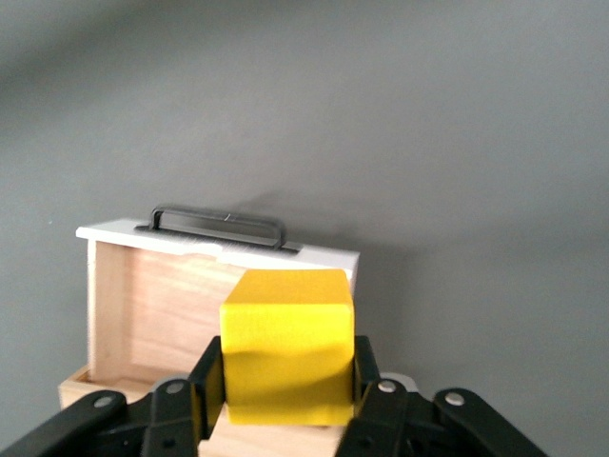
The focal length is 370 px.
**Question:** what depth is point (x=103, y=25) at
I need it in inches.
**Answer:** 20.7 inches

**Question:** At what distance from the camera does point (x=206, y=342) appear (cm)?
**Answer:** 49.2 centimeters

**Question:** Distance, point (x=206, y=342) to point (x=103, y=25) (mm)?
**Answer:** 475 millimeters

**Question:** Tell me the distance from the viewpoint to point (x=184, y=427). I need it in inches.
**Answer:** 3.7 inches

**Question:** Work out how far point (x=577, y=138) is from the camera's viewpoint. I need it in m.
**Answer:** 0.441 meters

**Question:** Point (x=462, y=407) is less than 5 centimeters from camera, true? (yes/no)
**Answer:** no

